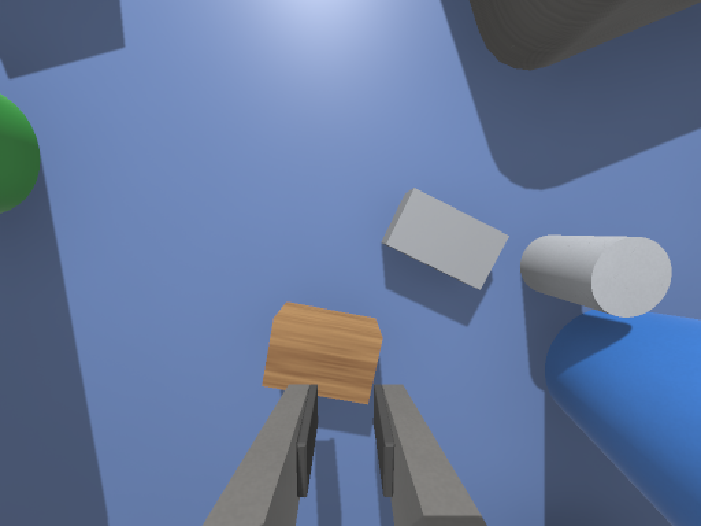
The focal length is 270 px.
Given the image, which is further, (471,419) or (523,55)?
(471,419)

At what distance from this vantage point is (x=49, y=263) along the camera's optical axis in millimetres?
112

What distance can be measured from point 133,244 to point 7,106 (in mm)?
63

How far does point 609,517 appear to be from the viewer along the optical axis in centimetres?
13.3

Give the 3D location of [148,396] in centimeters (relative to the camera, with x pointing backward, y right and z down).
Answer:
(-12.0, -8.9, 5.9)

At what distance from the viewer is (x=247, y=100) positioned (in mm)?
106

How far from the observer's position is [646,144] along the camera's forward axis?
11.2cm

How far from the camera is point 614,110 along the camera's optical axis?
0.11m

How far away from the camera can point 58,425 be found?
0.12m

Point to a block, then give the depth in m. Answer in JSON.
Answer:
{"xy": [323, 352], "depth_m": 0.097}

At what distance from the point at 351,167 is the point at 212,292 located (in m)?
0.08

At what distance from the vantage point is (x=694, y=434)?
0.217 feet

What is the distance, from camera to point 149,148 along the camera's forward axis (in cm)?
10.8

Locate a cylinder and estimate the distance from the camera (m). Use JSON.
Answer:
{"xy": [598, 271], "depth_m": 0.083}

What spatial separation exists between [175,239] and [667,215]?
0.681ft

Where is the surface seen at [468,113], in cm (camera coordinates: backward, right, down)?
(-10.9, 4.8, -6.0)
